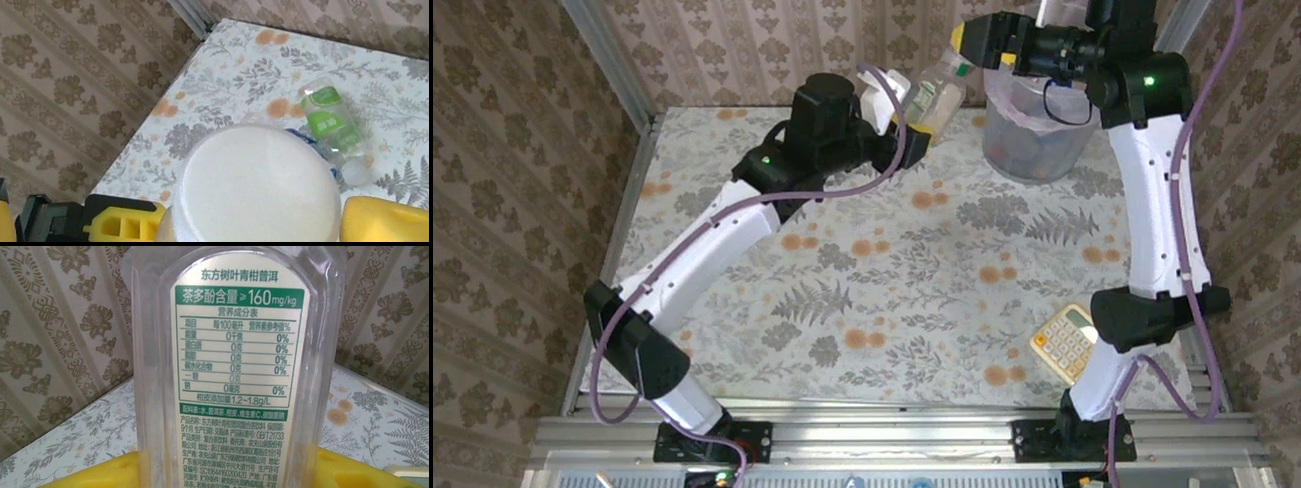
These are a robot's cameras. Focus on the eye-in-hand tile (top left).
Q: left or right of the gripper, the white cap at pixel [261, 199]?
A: Right for the white cap at pixel [261, 199].
